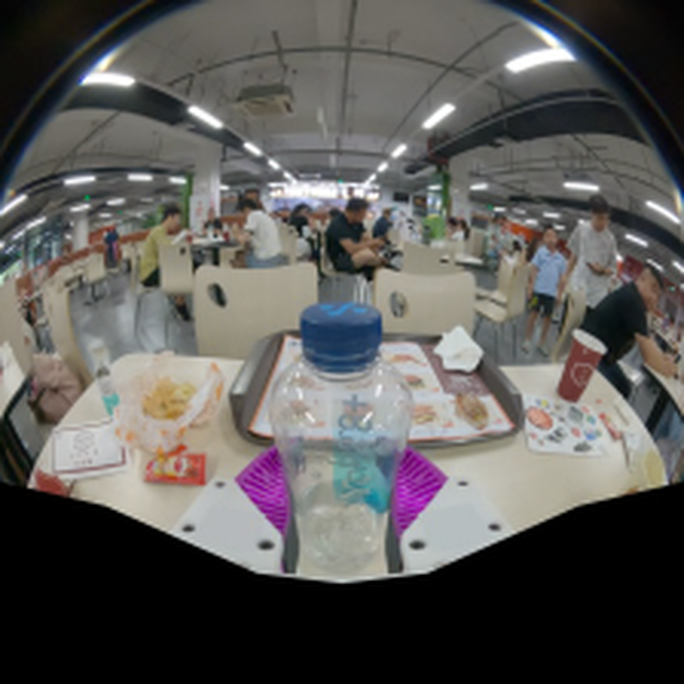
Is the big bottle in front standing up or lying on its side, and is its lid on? It is upright with its lid on.
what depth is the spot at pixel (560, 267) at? 81.2 inches
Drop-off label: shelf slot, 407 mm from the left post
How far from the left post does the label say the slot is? 407 mm
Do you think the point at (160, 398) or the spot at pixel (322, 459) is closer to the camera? the spot at pixel (322, 459)
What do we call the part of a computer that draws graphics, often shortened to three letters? The GPU, or graphics processing unit
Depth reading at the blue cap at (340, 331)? 3.2 inches
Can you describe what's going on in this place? This looks like a busy food court or cafeteria with rows of pale chairs and long ceiling lights. People are sitting at tables in the background, and a few are standing on the right. On the near table there is a serving tray, some leftover food, a red paper cup and a bottle held up close to the camera.
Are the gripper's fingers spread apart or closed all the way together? The purple fingers are spread apart, one on each side of the bottle.
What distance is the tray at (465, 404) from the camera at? 14.3 inches
